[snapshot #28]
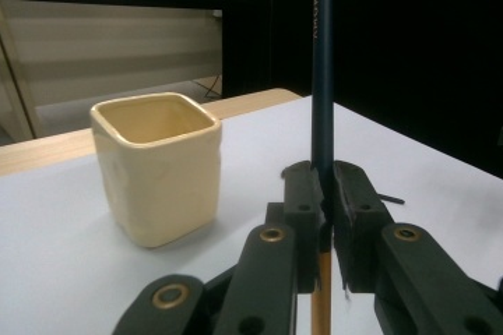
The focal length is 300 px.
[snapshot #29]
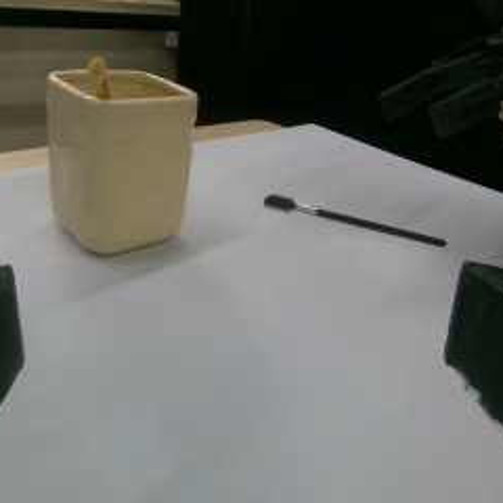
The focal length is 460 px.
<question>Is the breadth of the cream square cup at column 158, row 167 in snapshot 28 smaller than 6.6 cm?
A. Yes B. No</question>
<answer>B</answer>
